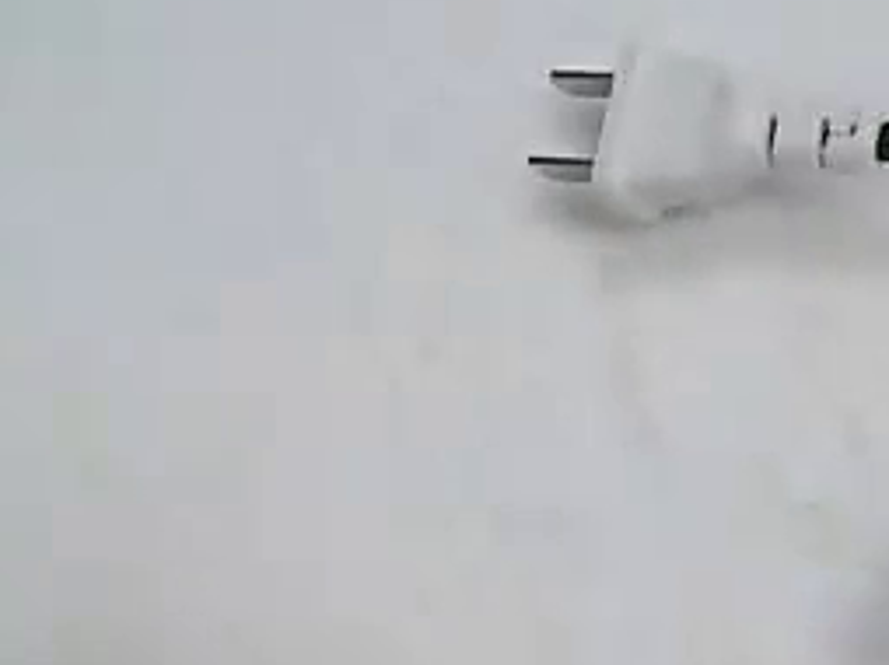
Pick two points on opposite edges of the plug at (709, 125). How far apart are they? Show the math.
Real span ~ 1.6 cm
Opposite edges: (689, 208), (723, 72)
Span in the image = sqrt((723 - 689)**2 + (208 - 72)**2) = 140 px
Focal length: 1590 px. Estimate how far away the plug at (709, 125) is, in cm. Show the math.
Distance from the camera = focal length * real span / span in the image = 1590 * 1.6 / 140 = 18.2 cm
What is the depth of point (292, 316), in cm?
20.7
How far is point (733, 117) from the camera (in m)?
0.189
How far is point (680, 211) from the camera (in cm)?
19.2
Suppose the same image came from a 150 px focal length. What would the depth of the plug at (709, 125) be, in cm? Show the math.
Distance from the camera = focal length * real span / span in the image = 150 * 1.6 / 140 = 1.7 cm
